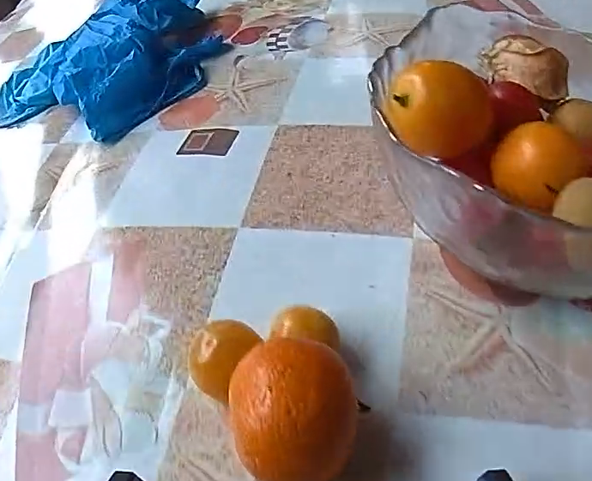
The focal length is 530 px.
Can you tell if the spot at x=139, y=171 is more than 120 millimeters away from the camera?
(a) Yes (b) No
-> a
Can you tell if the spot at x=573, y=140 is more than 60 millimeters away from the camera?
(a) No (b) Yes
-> b
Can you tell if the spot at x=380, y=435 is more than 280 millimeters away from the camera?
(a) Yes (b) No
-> b
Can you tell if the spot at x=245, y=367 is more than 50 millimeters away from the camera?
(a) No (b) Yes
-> b
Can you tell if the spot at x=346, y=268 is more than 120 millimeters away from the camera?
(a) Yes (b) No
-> a
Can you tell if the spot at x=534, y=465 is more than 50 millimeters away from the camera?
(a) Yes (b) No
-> a
